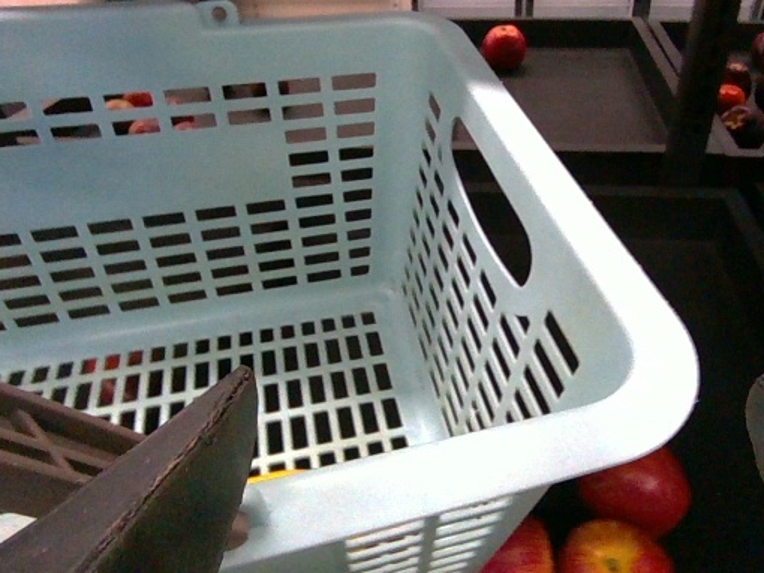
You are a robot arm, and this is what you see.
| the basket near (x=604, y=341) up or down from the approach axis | down |
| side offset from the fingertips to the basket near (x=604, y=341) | 38 millimetres right |
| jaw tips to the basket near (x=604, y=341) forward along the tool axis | 70 millimetres |
